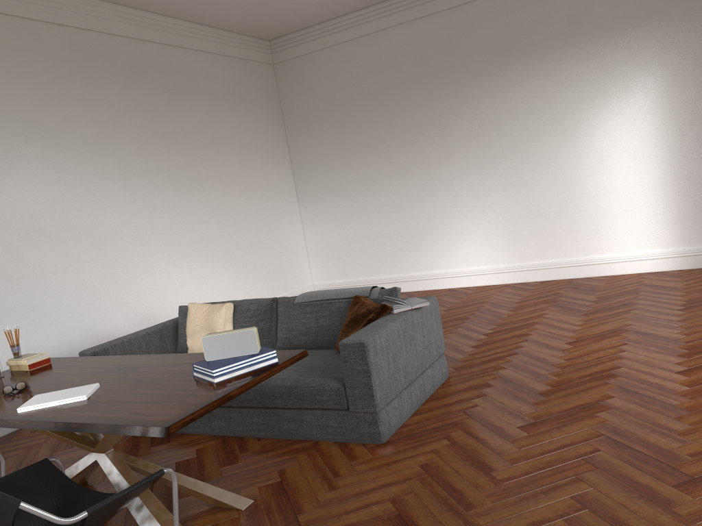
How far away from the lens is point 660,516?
248 cm

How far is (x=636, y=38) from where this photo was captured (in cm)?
692

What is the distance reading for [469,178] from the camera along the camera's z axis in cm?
813

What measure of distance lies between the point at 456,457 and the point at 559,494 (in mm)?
661

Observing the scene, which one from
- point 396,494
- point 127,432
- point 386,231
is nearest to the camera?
point 127,432

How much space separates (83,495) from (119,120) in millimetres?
4973

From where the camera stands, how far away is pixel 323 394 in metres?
3.79

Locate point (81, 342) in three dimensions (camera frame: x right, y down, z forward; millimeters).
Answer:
(-2635, 650, 5936)

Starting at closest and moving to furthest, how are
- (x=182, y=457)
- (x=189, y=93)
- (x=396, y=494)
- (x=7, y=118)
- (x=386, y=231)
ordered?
(x=396, y=494) < (x=182, y=457) < (x=7, y=118) < (x=189, y=93) < (x=386, y=231)

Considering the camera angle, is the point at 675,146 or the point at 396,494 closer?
the point at 396,494

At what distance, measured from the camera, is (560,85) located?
7.38m

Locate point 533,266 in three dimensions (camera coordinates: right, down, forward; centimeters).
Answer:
(239, -13, 794)

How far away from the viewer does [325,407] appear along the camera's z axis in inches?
150

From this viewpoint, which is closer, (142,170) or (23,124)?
(23,124)

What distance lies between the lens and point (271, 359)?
2982 mm

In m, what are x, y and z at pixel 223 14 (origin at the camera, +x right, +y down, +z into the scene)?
(-1.60, -3.28, 7.58)

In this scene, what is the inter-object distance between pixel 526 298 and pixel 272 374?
15.8ft

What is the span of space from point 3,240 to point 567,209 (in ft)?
20.4

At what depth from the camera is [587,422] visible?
3478 mm

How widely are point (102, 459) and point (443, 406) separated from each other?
213 cm

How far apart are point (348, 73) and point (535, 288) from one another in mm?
3993

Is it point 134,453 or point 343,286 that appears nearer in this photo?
point 134,453

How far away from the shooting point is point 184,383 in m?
2.90
